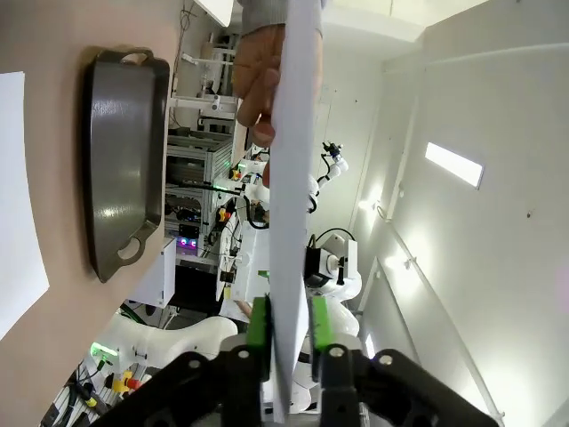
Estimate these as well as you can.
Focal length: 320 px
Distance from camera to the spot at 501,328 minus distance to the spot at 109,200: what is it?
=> 1.20 m.
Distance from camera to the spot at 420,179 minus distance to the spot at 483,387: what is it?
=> 1.82 m.
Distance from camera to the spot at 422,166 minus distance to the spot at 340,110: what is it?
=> -1.46 m.
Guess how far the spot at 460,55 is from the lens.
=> 2.66 m.
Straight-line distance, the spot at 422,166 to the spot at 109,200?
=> 3.58 m.
